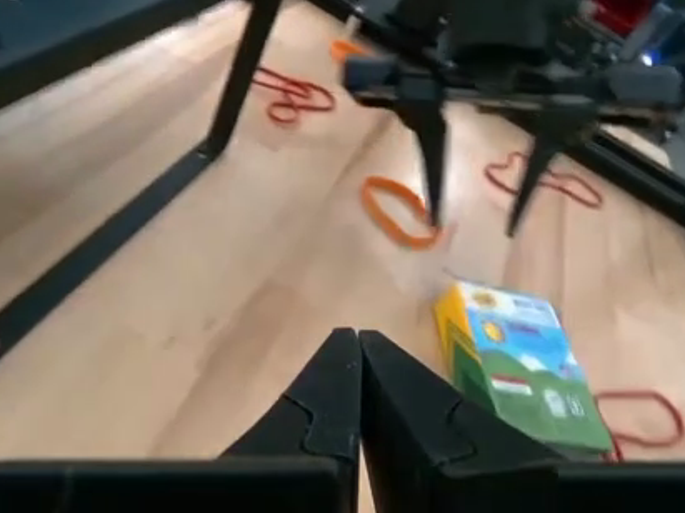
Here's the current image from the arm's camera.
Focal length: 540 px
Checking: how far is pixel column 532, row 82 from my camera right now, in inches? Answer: 12.2in
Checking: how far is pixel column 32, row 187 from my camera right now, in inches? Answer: 10.5in
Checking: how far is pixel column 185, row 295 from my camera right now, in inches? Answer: 10.4in
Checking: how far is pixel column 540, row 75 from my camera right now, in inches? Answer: 12.1in
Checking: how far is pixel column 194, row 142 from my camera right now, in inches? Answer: 13.5in
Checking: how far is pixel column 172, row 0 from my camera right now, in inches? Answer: 6.7in
